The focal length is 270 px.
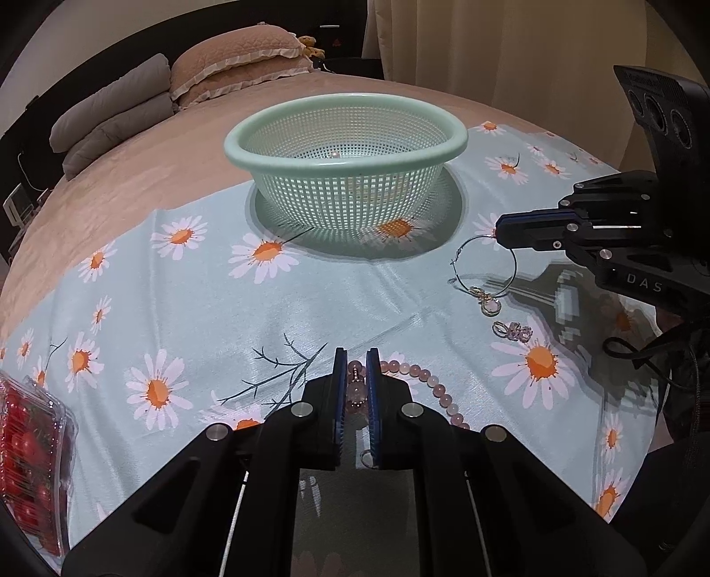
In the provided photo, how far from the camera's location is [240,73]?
2.930 feet

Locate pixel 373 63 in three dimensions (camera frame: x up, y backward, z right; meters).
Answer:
(1.408, -1.277, 0.122)

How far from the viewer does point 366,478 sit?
0.107m

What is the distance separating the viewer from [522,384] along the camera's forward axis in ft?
0.428

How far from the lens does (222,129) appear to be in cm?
43.7

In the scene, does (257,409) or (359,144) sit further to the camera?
(359,144)

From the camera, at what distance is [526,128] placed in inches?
18.84

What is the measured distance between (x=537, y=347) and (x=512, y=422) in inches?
2.11

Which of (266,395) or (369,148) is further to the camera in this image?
(369,148)

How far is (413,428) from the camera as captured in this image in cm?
7.3

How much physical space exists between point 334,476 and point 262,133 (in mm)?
290

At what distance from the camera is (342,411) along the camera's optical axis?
0.275 ft

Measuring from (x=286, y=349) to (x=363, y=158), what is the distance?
11.8cm

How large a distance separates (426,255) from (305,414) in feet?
0.518

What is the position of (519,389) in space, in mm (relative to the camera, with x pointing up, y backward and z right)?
(-58, -129, 95)

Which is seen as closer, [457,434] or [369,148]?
[457,434]

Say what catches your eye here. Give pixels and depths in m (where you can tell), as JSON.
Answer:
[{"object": "mint green mesh basket", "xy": [346, 147]}, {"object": "large hoop earring", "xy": [483, 266]}, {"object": "small pendant", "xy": [490, 306], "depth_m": 0.170}, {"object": "pink bead necklace", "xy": [439, 390]}]

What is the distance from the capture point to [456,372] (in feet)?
0.464
